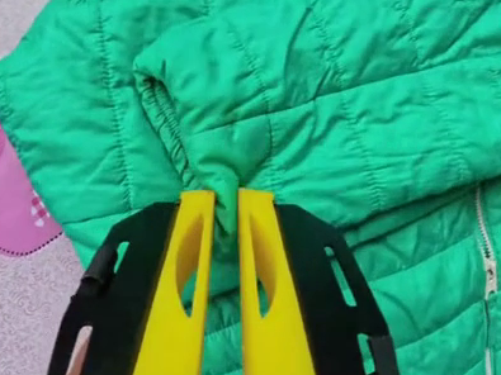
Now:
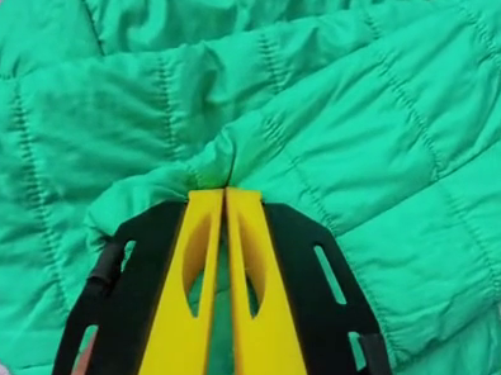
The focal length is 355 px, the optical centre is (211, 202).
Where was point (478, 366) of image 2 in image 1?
[459, 286]
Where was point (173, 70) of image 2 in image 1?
[226, 1]
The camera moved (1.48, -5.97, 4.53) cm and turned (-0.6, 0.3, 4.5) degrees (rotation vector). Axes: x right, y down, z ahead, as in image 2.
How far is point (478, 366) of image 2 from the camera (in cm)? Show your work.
In image 1: (459, 286)
Lens distortion: too large to triangulate
Estimated depth ≈ 17.4 cm
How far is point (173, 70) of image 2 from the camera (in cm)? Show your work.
In image 1: (226, 1)
Lens distortion: too large to triangulate
Estimated depth ≈ 14.0 cm
